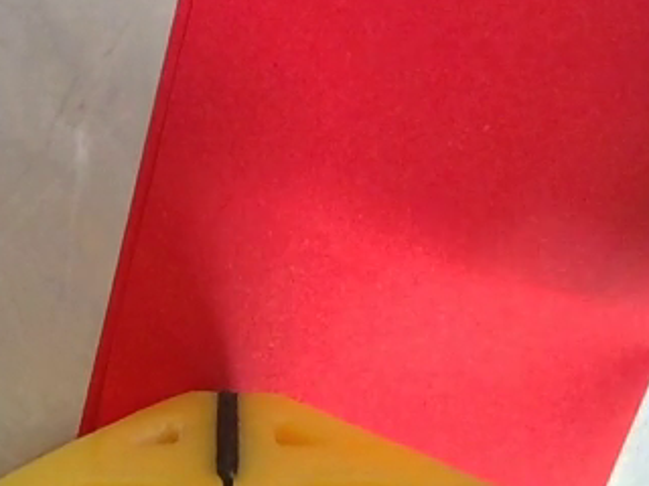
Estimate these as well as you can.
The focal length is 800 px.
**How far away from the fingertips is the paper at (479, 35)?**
5.5 centimeters

